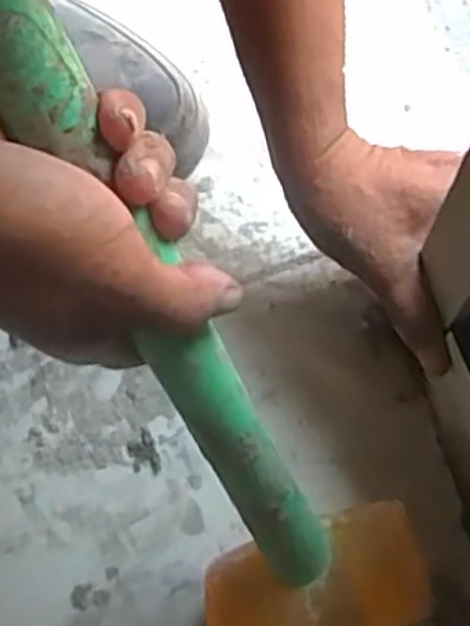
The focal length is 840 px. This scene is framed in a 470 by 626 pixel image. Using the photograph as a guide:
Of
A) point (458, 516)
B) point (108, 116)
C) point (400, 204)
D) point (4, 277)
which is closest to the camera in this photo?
point (4, 277)

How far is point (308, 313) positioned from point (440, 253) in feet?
0.417

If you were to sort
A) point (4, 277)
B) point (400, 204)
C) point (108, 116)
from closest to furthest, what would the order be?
point (4, 277) < point (108, 116) < point (400, 204)

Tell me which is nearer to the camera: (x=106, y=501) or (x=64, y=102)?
(x=64, y=102)

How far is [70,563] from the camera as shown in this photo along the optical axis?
442 mm

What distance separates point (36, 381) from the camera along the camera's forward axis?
1.538 feet

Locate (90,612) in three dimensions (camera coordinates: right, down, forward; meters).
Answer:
(-0.068, 0.143, 0.435)

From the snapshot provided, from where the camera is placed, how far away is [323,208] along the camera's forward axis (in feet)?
1.286

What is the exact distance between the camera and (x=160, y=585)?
0.437 m

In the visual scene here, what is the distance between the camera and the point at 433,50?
0.588 meters

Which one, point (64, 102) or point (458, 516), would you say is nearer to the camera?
point (64, 102)

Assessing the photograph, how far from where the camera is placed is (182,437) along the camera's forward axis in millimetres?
457

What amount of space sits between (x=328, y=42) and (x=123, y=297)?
19.2cm

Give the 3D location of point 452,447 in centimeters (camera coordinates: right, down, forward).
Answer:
(11.3, 6.9, 43.8)

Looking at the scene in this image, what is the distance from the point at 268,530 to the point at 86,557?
0.420 ft

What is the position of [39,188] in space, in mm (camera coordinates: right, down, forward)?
(-53, -34, 234)

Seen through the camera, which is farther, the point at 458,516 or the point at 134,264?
the point at 458,516

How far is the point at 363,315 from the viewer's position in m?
0.473

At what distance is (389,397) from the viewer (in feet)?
1.503

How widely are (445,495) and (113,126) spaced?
0.915 feet

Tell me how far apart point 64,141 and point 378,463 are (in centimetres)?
26.7

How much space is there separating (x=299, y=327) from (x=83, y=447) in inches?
5.16

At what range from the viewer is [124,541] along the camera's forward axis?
44.4 cm
